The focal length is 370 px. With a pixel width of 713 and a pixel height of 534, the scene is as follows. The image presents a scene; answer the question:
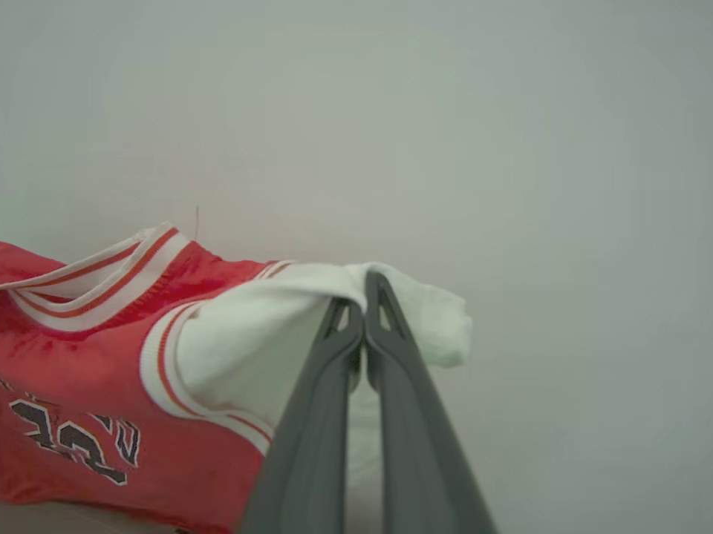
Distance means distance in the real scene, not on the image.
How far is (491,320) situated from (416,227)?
99 millimetres

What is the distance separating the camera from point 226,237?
12.45 inches

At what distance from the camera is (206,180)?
303 millimetres

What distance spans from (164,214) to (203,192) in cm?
4.6

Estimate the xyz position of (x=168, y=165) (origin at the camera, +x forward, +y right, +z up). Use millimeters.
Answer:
(306, -160, 87)

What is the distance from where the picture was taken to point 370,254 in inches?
11.69

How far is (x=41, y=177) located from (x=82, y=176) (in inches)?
1.97

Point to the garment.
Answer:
[33, 355]

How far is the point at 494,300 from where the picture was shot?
28.6 cm

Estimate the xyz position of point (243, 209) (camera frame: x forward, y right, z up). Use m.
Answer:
(0.304, -0.094, 0.049)

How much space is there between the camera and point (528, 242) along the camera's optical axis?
268 millimetres

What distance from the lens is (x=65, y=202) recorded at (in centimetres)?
34.0

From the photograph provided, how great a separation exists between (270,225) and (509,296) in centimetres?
20.2

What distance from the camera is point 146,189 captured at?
315 mm

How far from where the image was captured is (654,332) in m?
0.269
